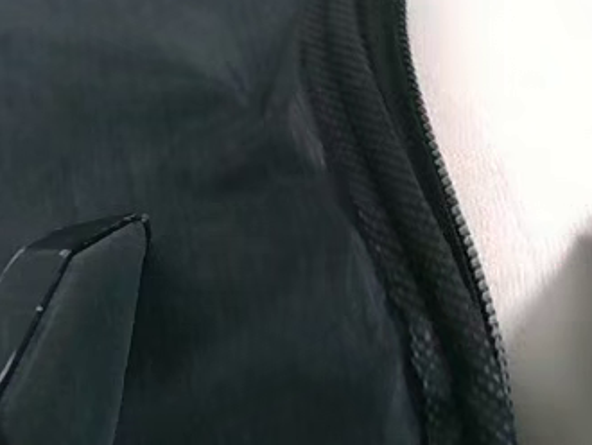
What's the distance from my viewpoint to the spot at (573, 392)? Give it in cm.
9.6
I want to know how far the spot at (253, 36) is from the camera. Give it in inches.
4.8
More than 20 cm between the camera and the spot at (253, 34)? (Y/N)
N
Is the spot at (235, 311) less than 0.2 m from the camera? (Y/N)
Y
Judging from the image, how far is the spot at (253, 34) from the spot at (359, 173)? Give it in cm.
3.6
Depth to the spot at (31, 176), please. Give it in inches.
4.5
